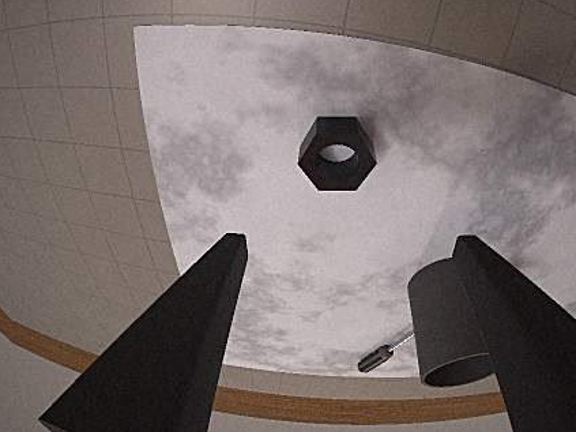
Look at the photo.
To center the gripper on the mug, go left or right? right
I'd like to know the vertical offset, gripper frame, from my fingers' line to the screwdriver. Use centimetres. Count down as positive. 26.8
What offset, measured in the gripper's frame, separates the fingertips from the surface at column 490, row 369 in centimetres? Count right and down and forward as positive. [13.5, 17.1, 4.8]
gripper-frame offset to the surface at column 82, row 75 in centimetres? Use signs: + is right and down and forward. [-16.6, -5.5, 9.5]
